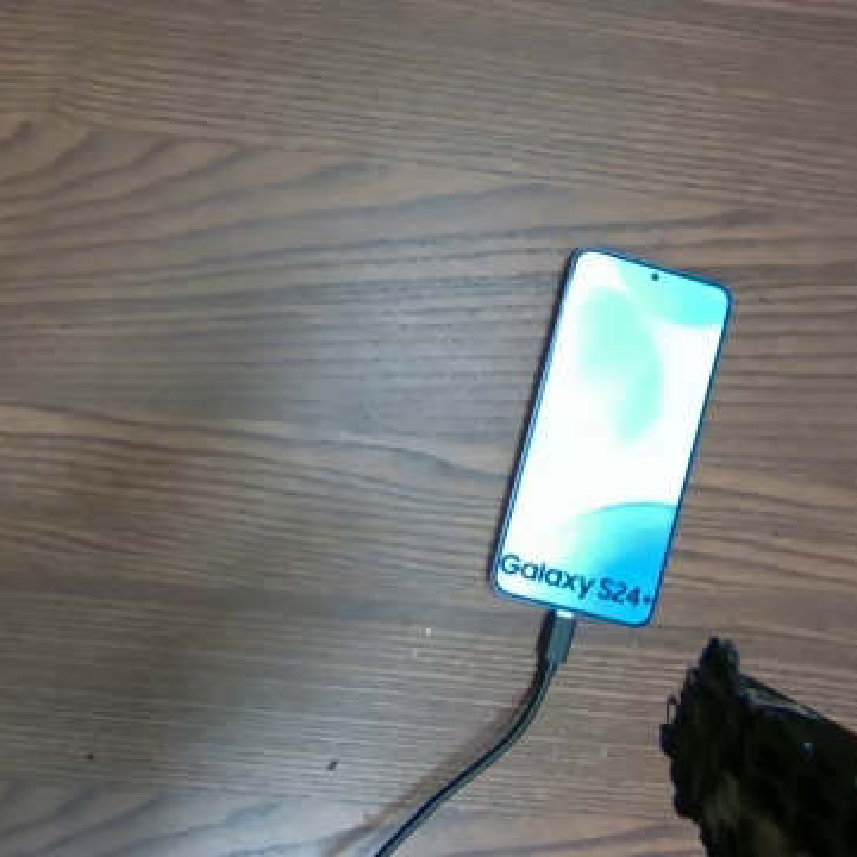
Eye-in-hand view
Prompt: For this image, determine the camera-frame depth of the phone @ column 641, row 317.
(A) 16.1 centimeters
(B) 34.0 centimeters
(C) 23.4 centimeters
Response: B

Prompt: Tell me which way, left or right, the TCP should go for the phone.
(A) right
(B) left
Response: A

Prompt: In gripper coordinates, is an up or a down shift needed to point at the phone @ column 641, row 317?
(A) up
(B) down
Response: B

